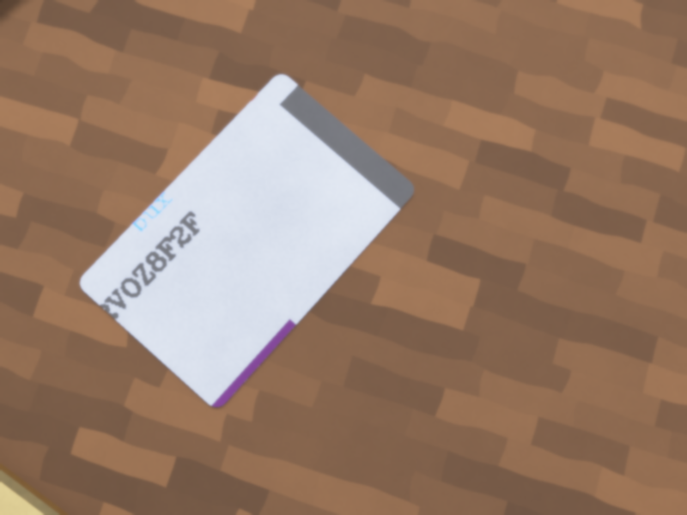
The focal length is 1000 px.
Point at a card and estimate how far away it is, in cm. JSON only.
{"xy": [247, 239], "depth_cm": 28.5}
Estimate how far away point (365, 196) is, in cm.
28.9
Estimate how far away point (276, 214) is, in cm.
28.7
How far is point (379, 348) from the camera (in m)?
0.282
